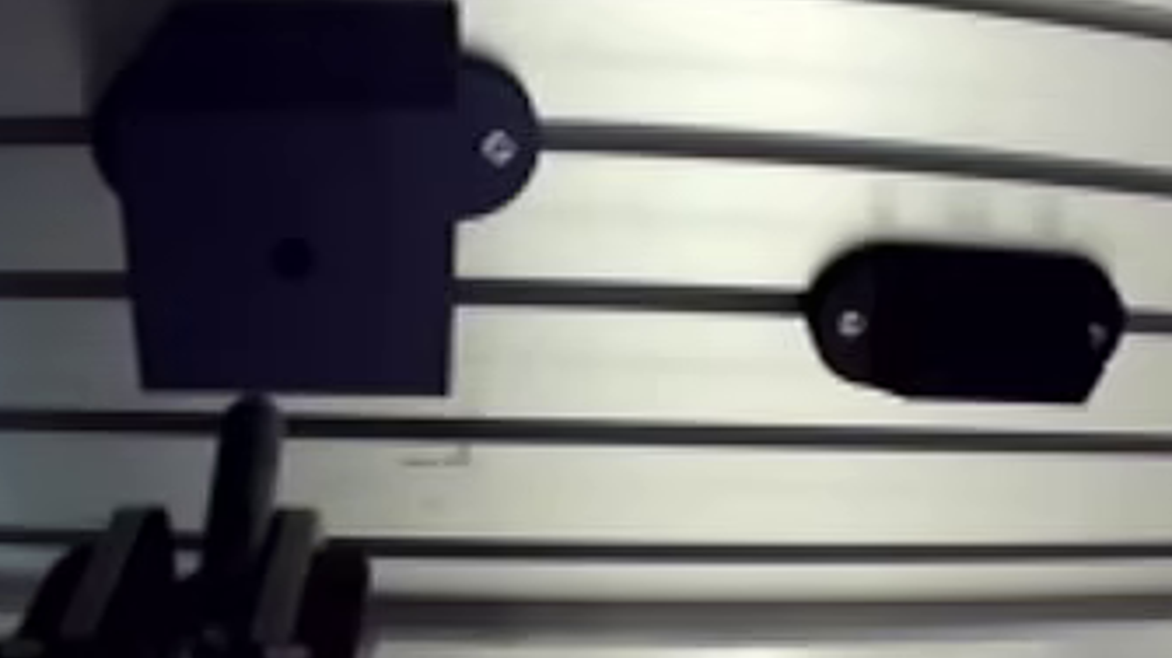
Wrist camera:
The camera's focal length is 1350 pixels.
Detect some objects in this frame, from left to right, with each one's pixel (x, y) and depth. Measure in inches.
black plastic bracket: [292, 180]; 11.2 in
black plastic bracket: [911, 320]; 14.5 in

